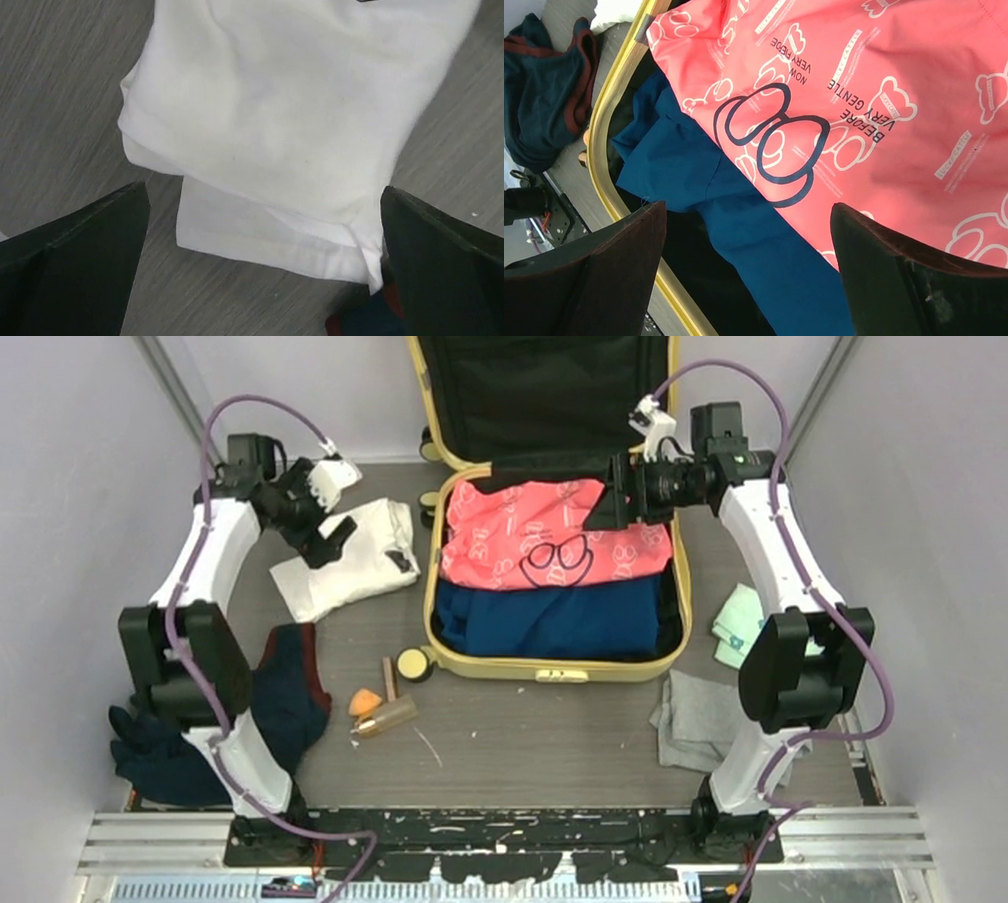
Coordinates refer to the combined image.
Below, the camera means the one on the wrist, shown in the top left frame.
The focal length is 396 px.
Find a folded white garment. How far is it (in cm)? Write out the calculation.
Location: (290, 76)
Endpoints: (145, 47), (420, 114)
Apparent size = √((420 - 145)² + (114 - 47)²) = 283 px
Actual size ≈ 16.8 cm
Depth = focal length · actual size / apparent size = 396 · 16.8 / 283 = 23.5 cm
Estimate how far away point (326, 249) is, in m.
0.280
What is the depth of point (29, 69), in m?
0.327
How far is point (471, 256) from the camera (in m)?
0.084
